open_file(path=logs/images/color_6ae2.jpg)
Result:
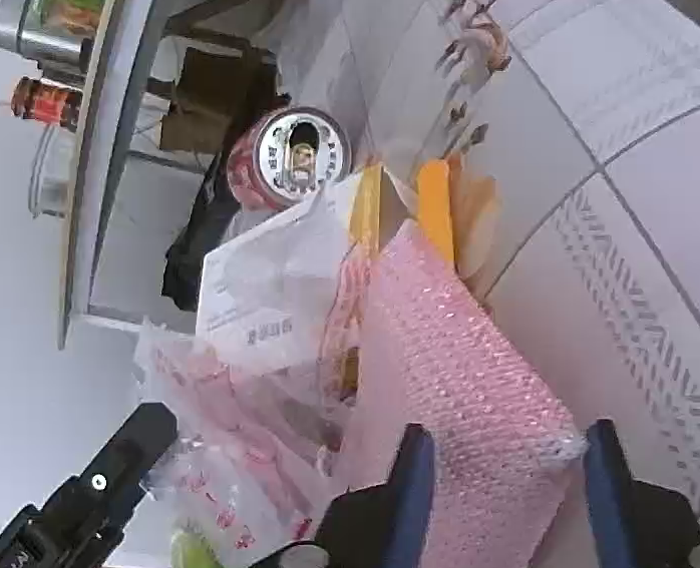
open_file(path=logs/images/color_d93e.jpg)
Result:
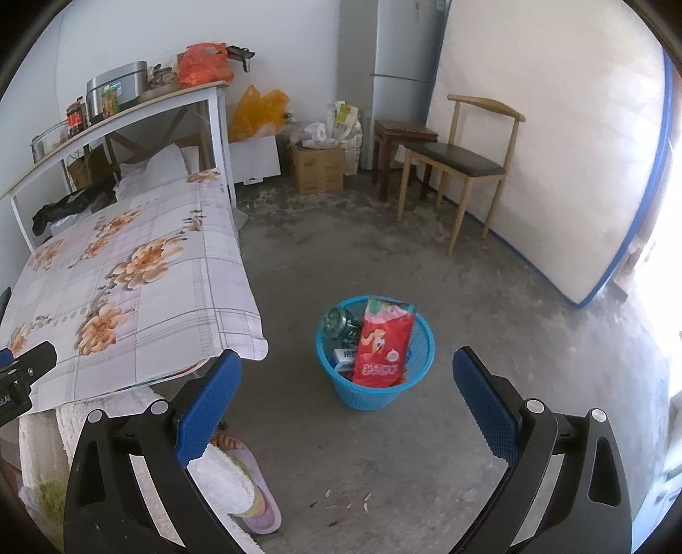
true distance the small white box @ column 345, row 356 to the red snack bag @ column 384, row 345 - 3.5 inches
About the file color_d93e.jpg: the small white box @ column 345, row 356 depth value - 20.8 inches
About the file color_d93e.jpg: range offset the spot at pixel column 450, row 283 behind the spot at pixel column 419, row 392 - 12.9 inches
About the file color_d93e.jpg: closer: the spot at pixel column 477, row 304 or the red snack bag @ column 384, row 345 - The red snack bag @ column 384, row 345
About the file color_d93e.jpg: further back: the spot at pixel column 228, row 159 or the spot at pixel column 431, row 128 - The spot at pixel column 431, row 128
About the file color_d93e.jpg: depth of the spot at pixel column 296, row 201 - 56.0 inches
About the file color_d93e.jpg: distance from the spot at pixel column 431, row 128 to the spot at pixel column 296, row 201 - 40.0 inches
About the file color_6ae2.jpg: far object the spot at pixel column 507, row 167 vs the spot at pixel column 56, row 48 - The spot at pixel column 56, row 48
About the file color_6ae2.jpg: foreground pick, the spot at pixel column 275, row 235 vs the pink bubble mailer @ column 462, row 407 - The pink bubble mailer @ column 462, row 407
